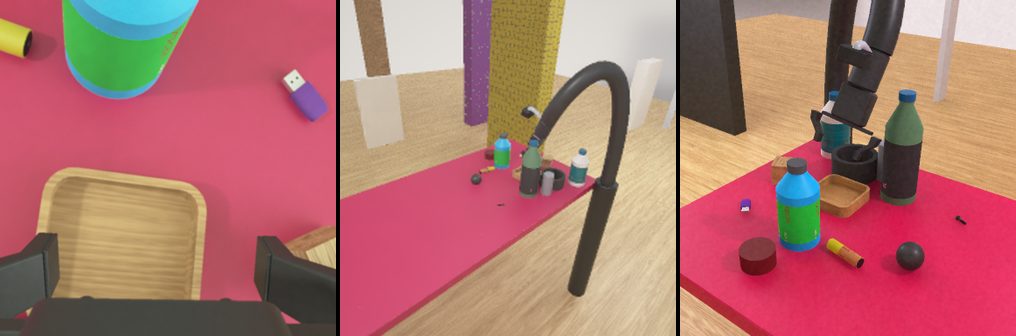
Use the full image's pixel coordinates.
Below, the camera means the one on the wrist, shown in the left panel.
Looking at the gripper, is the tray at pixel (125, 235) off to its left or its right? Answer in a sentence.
To bring the tool in line with the tray at pixel (125, 235), nudge it left.
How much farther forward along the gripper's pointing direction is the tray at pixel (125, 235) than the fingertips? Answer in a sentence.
The forward distance from the fingertips along the approach axis to the tray at pixel (125, 235) is 94 mm.
